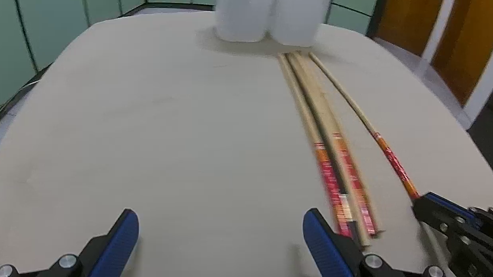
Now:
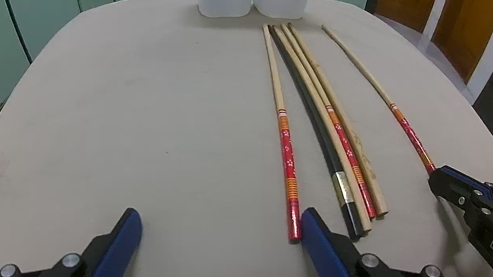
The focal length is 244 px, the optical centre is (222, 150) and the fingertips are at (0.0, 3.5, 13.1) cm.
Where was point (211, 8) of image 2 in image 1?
[229, 32]
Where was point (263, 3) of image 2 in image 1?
[276, 29]
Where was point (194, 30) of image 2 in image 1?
[213, 54]
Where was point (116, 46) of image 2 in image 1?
[139, 62]
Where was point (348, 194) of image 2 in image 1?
[350, 214]
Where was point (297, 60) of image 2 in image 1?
[309, 88]
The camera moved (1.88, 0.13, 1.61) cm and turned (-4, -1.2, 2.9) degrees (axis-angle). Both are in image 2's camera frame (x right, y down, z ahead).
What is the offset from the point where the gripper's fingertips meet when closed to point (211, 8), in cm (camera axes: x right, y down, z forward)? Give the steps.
Match in image 1: (229, 32)
Lens distortion: noticeable, but triangulation still works here
With the camera's turn undone = (229, 32) rotated by (4, 1.2, -2.9) degrees = (228, 10)
Parallax in x = 228 - 211 = 17 px
Pixels from centre = 228 - 222 = 6 px
Depth = (focal length × move right - pixels from centre × move ahead) / parallax = (244 × 1.88 - 6 × 1.61) / 17 = (458.72 - 9.66) / 17 = 449.06 / 17 = 26.4 cm
Right of the camera ≈ -1.4 cm
Down from the camera ≈ -17.5 cm
From the fingertips = (right, down, depth) - fingertips = (-1.4, -17.5, 26.4) - (0.0, 3.5, 13.1) = (-1.4, -21.0, 13.3) cm
Between the fingers? no
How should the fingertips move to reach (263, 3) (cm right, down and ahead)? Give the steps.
Match in image 1: (276, 29)
Lens distortion: noticeable, but triangulation still works here
With the camera's turn undone = (276, 29) rotated by (4, 1.2, -2.9) degrees = (277, 3)
Parallax in x = 277 - 263 = 14 px
Pixels from centre = 277 - 222 = 55 px
Depth = (focal length × move right - pixels from centre × move ahead) / parallax = (244 × 1.88 - 55 × 1.61) / 14 = (458.72 - 88.55) / 14 = 370.17 / 14 = 26.4 cm
Right of the camera ≈ 5.2 cm
Down from the camera ≈ -18.5 cm
From the fingertips = (right, down, depth) - fingertips = (5.2, -18.5, 26.4) - (0.0, 3.5, 13.1) = (5.2, -22.0, 13.3) cm
Between the fingers? no
